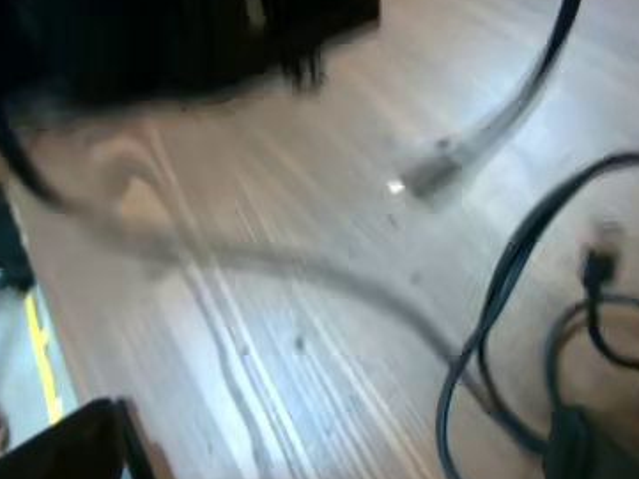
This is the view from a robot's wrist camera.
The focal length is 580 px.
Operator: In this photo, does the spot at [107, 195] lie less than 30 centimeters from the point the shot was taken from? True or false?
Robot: false
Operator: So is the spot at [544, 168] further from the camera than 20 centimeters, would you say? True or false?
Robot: true
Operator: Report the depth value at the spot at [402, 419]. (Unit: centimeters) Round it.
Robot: 39 centimeters
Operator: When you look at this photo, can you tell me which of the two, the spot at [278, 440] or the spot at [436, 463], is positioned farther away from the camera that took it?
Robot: the spot at [278, 440]
